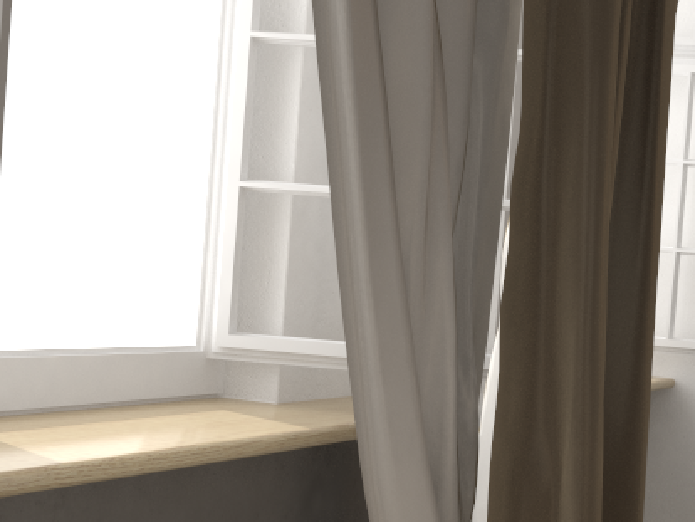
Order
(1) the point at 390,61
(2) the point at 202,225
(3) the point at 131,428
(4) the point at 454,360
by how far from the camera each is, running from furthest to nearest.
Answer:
(2) the point at 202,225 → (3) the point at 131,428 → (4) the point at 454,360 → (1) the point at 390,61

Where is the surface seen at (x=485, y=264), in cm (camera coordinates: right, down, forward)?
(17, 0, 179)

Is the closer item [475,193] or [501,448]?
[501,448]

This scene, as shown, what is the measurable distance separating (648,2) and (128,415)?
3.47 feet

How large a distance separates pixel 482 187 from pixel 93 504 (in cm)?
90

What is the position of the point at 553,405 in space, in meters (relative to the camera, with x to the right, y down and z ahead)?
(0.23, 0.16, 1.67)

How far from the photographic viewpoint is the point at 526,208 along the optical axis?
1.65 m

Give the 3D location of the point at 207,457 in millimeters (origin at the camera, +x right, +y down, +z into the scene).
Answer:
(-195, 277, 2125)

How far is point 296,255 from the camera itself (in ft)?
9.30

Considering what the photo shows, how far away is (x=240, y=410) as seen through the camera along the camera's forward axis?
2633 mm

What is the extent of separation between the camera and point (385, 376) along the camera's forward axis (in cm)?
152

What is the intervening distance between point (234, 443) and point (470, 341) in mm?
562

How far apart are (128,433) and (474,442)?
625mm

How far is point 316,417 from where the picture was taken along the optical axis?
8.55ft

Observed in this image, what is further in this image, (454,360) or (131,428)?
(131,428)

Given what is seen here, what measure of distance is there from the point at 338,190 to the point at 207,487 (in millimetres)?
1261

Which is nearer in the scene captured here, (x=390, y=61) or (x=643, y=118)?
(x=390, y=61)

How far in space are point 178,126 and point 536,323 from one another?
1.28m

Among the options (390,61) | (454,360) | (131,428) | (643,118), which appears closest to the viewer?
(390,61)

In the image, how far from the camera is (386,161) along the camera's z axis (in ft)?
4.78

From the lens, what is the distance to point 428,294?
158 centimetres

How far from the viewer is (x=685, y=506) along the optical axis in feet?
14.9

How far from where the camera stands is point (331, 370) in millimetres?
2996
